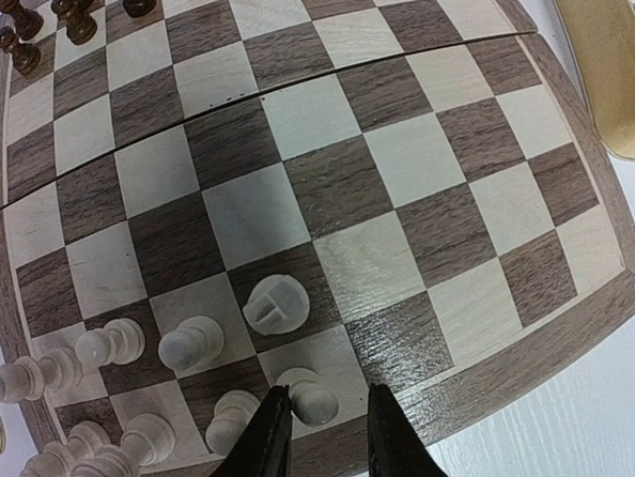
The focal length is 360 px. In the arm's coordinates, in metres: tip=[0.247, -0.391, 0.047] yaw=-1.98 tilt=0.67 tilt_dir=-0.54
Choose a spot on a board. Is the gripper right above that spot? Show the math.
Board: at (396, 156)
Spot straight below the gripper: (331, 402)
Error right in the picture ~ 0.025 m
Error up in the picture ~ 0.080 m
Picture right, in the arm's axes = (cos(yaw), sin(yaw)) = (cos(-1.98), sin(-1.98)) = (-0.398, -0.917)
Picture up, in the arm's axes = (-sin(yaw), cos(yaw)) = (0.917, -0.398)
Move = error right * picture right + error up * picture up = 0.025 * (-0.398, -0.917) + 0.080 * (0.917, -0.398) = (0.063, -0.055) m
Goal = tip + move = (0.247, -0.391) + (0.063, -0.055) = (0.310, -0.446) m
Distance to move = sqrt(0.063**2 + (-0.055)**2) = 0.084 m
Lined up (within 0.02 m)? 0.084 >= 0.02, so no
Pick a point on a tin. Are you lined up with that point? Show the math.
Tin: at (625, 92)
Spot straight below the gripper: (331, 402)
Error right in the picture ~ 0.152 m
Error up in the picture ~ 0.122 m
Picture right, in the arm's axes = (cos(yaw), sin(yaw)) = (cos(-1.98), sin(-1.98)) = (-0.398, -0.917)
Picture up, in the arm's axes = (-sin(yaw), cos(yaw)) = (0.917, -0.398)
Move = error right * picture right + error up * picture up = 0.152 * (-0.398, -0.917) + 0.122 * (0.917, -0.398) = (0.051, -0.188) m
Goal = tip + move = (0.247, -0.391) + (0.051, -0.188) = (0.298, -0.579) m
Distance to move = sqrt(0.051**2 + (-0.188)**2) = 0.195 m
Lined up (within 0.02 m)? 0.195 >= 0.02, so no
